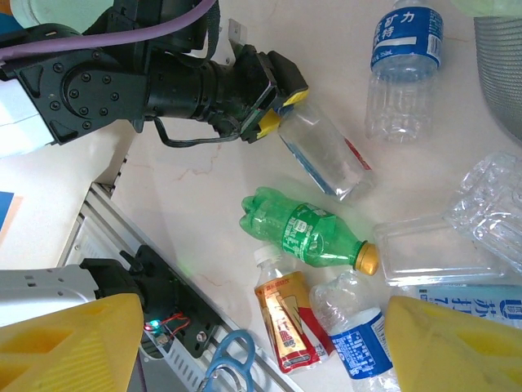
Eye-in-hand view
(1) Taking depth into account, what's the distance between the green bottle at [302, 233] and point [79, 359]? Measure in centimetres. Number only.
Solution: 27.1
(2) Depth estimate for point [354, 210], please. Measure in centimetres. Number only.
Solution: 35.9
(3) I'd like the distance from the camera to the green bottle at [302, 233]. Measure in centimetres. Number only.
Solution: 32.3
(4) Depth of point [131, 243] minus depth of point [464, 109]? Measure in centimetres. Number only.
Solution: 24.9
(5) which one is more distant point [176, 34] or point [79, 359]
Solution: point [176, 34]
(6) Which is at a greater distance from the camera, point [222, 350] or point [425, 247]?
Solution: point [222, 350]
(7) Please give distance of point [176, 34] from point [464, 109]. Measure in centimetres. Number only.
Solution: 27.7
